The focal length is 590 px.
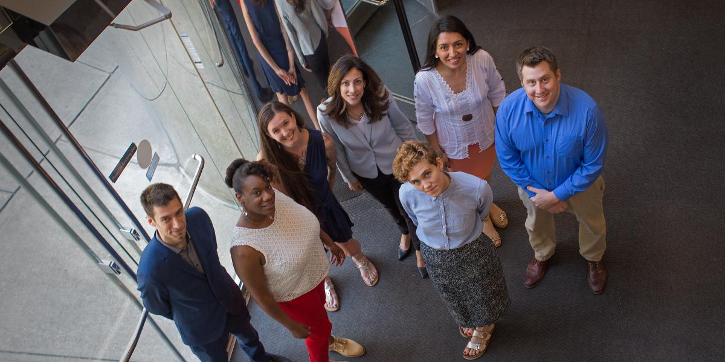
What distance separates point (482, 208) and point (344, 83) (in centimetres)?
87

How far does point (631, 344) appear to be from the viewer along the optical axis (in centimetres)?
290

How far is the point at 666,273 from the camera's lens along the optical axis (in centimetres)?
314

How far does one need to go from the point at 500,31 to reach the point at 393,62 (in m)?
1.48

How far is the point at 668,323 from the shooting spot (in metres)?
2.93

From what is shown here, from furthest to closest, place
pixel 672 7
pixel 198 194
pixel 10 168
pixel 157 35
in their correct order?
pixel 672 7 > pixel 198 194 > pixel 157 35 > pixel 10 168

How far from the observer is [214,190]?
3885 millimetres

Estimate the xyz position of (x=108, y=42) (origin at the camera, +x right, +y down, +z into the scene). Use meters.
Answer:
(-1.14, -0.62, 2.62)

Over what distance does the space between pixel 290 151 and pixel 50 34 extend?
1.08 meters

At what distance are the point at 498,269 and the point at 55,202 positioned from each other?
196cm

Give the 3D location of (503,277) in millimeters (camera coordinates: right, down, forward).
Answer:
(703, 483, 2926)

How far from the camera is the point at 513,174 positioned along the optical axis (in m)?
2.85

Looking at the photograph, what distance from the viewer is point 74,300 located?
7.68 ft

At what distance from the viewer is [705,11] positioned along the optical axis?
4.67m

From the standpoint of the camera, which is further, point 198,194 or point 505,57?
point 505,57

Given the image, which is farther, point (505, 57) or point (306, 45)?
point (505, 57)

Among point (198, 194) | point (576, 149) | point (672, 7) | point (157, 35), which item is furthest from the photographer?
point (672, 7)

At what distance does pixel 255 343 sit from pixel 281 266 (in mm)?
870

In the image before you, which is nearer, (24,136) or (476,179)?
(24,136)

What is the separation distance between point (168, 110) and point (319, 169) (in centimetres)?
95

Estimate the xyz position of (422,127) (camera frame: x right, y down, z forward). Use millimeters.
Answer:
(322, -289, 3172)

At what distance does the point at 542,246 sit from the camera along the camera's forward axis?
3.21 meters

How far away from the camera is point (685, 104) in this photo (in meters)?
3.99
